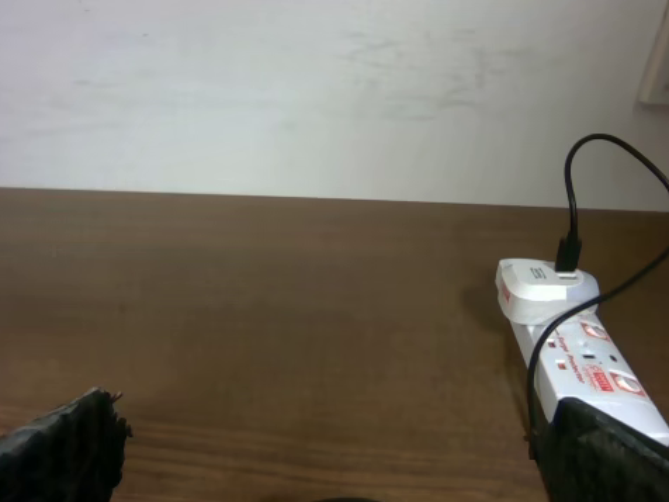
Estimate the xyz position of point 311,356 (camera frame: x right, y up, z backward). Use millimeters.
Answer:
(-18, -84, -362)

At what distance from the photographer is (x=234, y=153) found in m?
0.613

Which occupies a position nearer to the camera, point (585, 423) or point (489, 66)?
point (585, 423)

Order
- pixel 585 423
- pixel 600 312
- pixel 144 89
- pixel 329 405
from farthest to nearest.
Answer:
pixel 144 89 > pixel 600 312 > pixel 329 405 > pixel 585 423

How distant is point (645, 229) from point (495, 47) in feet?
0.965

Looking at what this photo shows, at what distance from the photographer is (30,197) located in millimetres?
628

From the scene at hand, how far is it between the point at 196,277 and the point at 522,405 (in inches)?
12.45

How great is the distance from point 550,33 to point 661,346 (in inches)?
14.12

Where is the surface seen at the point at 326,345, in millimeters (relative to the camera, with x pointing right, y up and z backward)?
(-6, -77, -372)

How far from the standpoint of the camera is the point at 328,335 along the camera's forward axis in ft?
1.263

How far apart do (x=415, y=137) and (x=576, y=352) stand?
34.7 cm

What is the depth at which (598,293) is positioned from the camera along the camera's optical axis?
345 mm

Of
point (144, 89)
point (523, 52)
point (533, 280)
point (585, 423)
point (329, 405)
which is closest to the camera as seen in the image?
point (585, 423)

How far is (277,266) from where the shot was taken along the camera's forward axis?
0.480 m

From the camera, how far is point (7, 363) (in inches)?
13.74

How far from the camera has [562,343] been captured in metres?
0.335

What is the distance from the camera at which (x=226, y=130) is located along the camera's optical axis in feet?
1.962

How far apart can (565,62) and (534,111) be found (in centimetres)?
6.2

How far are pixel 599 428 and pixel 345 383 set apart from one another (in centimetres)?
27.0

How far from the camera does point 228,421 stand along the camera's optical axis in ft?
1.005

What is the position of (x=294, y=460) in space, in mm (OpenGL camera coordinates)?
(-25, -129, -280)

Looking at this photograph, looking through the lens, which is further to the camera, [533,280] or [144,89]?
[144,89]

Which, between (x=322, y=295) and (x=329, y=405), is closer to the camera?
(x=329, y=405)
